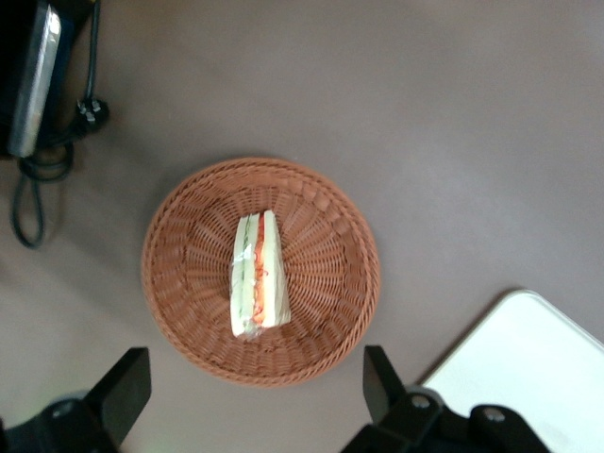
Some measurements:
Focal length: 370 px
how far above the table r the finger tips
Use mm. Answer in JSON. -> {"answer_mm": 330}
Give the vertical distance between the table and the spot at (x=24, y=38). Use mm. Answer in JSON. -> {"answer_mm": 86}
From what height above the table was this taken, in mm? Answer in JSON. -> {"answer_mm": 480}
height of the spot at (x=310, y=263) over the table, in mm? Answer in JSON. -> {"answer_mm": 16}
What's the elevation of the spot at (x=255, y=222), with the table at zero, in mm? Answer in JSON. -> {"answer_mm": 39}
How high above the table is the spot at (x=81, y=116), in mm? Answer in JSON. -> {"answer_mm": 25}
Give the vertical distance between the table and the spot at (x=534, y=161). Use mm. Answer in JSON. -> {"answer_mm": 0}
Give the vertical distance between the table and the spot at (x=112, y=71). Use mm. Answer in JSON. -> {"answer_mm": 0}
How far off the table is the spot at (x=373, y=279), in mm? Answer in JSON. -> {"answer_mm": 54}
